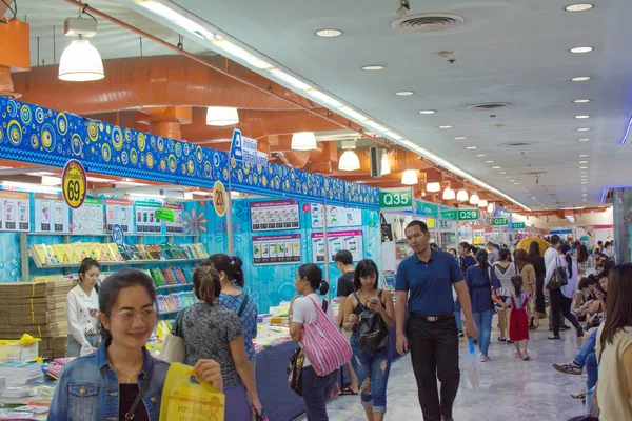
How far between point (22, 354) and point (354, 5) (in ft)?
10.5

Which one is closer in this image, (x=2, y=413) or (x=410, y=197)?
(x=2, y=413)

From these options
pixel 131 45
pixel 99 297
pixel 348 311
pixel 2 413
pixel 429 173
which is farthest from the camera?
pixel 429 173

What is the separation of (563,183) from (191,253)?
554 inches

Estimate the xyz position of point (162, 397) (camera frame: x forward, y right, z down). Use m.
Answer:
(2.35, -0.43, 0.52)

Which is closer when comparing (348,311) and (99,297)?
(99,297)

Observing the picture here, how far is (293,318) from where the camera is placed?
5.83 metres

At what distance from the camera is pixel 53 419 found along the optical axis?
93.8 inches

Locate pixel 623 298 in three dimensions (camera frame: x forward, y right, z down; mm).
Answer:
(3633, 1321, 378)

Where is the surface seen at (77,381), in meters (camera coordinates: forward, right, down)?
(2.37, -0.67, 0.48)

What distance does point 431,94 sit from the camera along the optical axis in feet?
27.4

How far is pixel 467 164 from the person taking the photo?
53.3 ft

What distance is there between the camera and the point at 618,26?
5836 millimetres

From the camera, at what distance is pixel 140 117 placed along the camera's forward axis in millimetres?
11234

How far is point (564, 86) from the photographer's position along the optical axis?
8.16m

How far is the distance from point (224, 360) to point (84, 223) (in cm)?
567

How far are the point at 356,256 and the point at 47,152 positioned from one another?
8.15m

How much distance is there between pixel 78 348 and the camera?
711 centimetres

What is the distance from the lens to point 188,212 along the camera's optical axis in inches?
467

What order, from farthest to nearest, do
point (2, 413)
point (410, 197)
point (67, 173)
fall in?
point (410, 197), point (67, 173), point (2, 413)

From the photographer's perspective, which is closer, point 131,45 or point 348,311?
point 348,311

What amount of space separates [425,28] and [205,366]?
384 centimetres

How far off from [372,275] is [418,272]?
0.49 m
